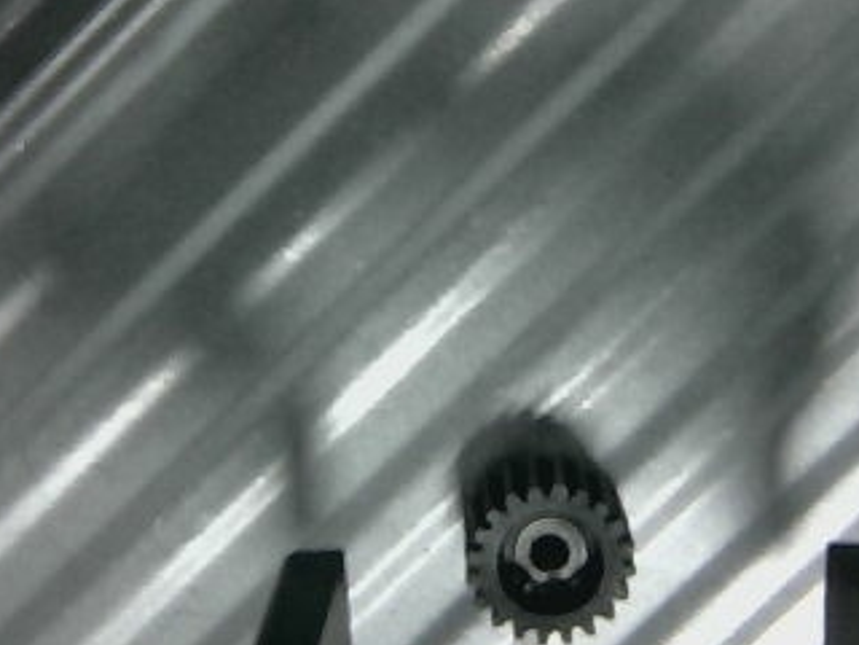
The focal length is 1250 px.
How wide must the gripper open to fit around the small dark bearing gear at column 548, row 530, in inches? roughly 0.8 in
